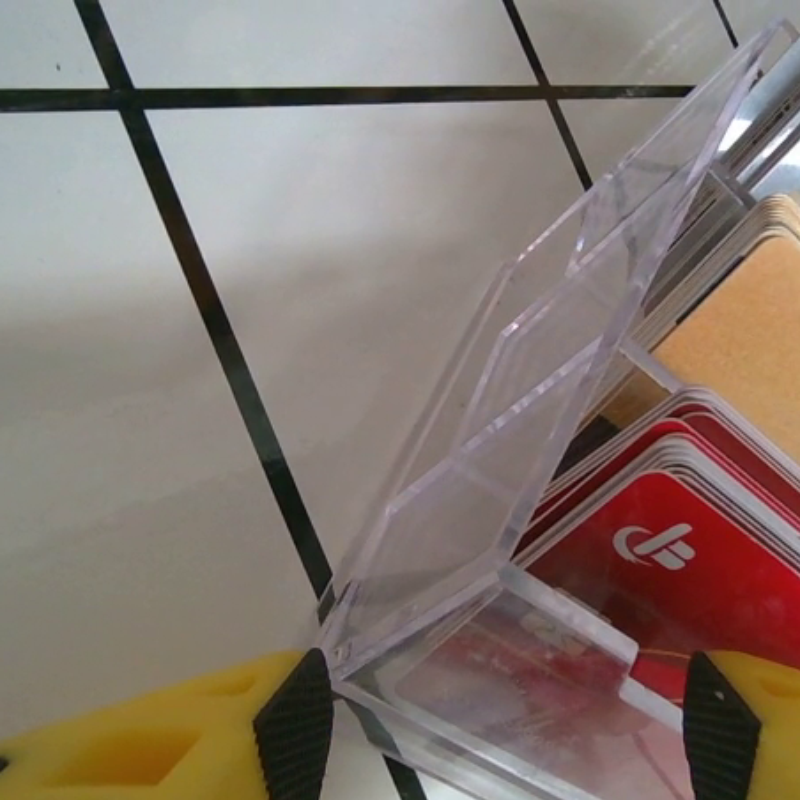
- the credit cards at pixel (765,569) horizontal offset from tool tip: Right: 34 mm
